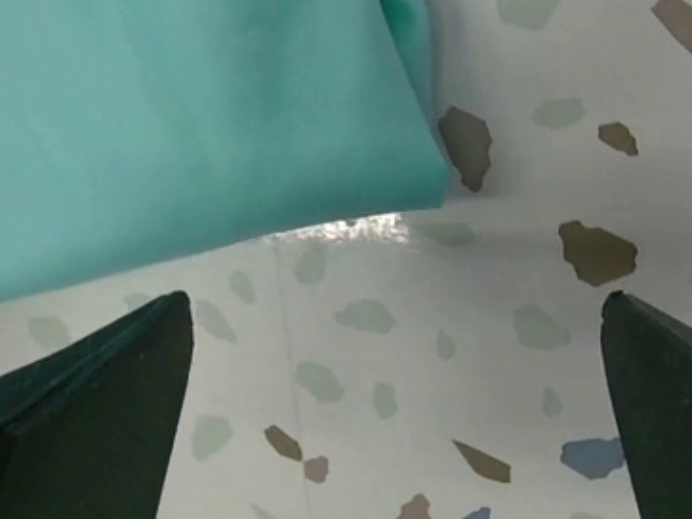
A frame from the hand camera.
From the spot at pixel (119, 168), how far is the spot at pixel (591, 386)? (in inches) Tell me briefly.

Roughly 5.2 inches in a straight line.

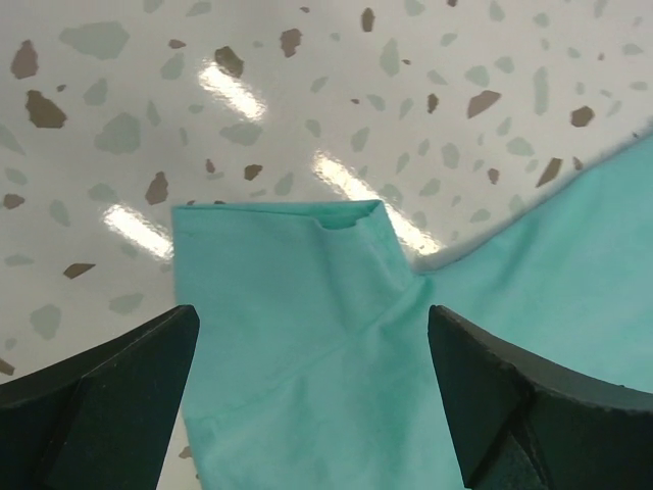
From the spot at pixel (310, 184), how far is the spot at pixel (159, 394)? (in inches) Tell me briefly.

Roughly 6.6 inches in a straight line.

